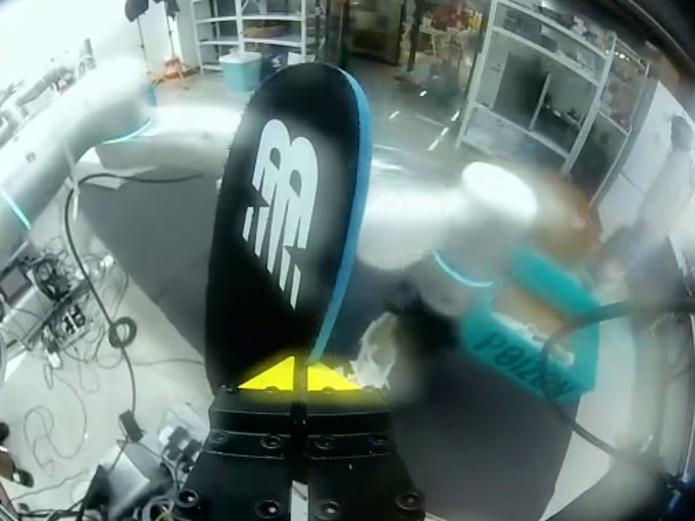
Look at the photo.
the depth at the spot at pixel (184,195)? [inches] 34.7 in.
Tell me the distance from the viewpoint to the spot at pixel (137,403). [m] 1.041 m.
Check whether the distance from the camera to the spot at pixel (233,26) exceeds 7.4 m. No.
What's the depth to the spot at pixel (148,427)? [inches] 38.8 in.
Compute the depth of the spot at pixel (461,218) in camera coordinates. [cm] 28.9 cm.
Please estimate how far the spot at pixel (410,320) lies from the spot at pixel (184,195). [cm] 83.7 cm.
